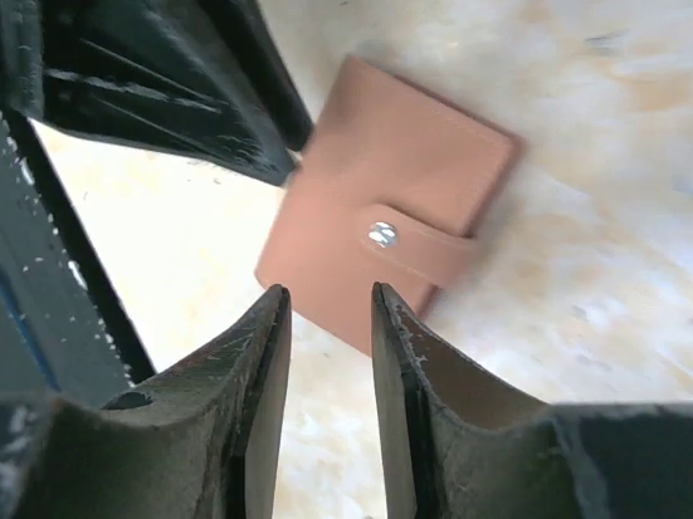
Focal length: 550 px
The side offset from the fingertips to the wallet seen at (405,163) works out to 0.026 m right.
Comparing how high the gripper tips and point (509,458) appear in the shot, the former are higher.
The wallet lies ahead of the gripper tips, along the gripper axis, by 0.065 m.
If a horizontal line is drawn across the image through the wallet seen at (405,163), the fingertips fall below it.
